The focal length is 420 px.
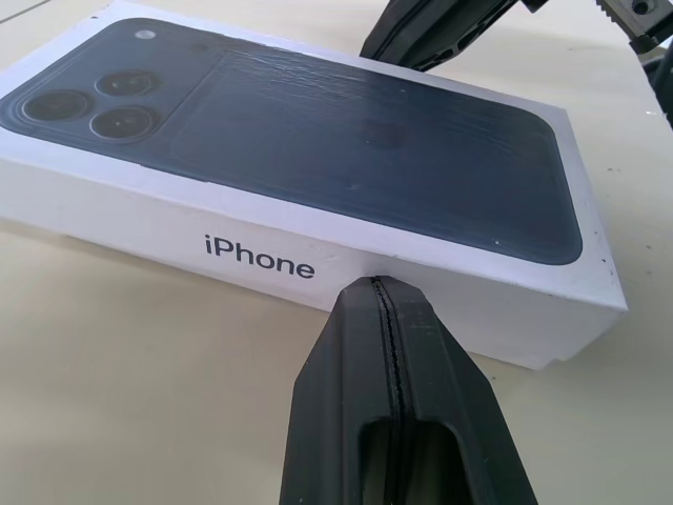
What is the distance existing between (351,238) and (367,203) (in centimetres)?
1.2

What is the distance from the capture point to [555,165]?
128 millimetres

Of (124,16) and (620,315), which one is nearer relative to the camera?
(620,315)

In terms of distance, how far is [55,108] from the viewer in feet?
0.36

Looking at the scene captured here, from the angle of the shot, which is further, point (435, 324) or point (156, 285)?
point (156, 285)

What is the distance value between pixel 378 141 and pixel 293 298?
0.05 meters

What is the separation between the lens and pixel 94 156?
3.91 inches

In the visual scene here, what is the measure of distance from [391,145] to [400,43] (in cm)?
6.6

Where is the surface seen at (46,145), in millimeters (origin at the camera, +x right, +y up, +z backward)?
(-71, 27, -100)

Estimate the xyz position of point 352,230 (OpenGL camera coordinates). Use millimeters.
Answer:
(4, 5, -94)

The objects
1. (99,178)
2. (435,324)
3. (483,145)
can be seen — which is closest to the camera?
(435,324)

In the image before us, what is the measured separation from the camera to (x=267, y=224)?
92mm

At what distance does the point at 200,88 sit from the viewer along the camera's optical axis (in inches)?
4.86

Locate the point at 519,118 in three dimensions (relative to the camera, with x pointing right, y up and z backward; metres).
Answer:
(0.064, 0.048, -0.143)

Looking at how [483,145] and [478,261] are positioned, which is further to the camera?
[483,145]

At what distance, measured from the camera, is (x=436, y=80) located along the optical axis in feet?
0.49

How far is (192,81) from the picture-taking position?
0.13m

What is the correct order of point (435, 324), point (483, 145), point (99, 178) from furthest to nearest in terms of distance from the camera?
point (483, 145) > point (99, 178) > point (435, 324)

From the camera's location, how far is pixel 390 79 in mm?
145

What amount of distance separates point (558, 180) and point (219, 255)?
100mm

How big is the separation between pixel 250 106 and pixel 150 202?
0.144ft

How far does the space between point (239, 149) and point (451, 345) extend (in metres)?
0.07

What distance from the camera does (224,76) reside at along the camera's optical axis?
0.426ft
